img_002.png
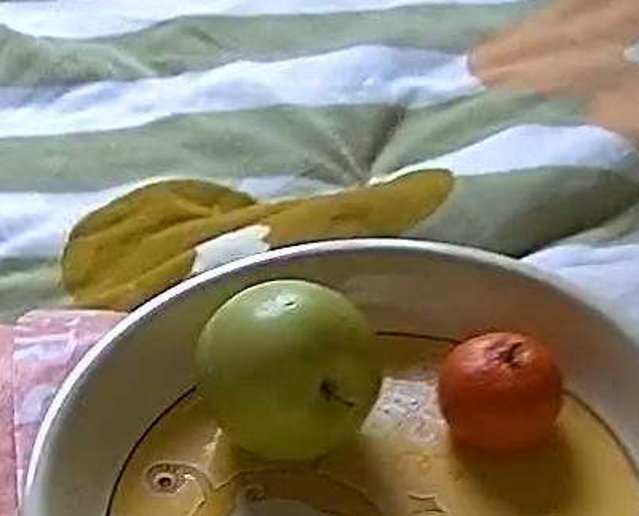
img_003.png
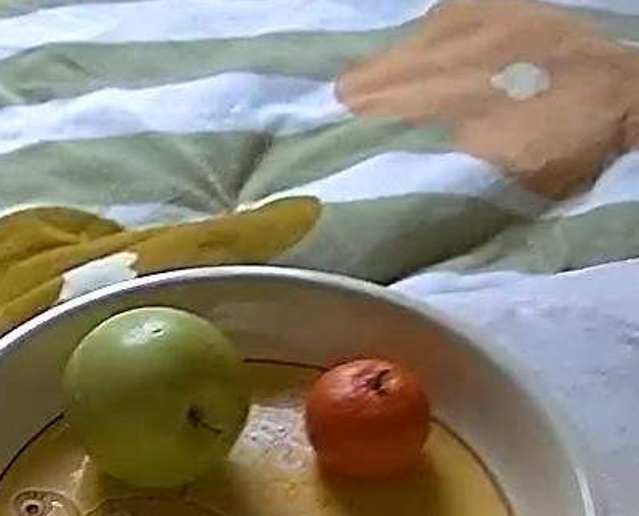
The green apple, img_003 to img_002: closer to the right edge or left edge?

right edge

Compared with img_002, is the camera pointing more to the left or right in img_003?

right

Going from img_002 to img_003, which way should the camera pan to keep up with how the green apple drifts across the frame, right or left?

left

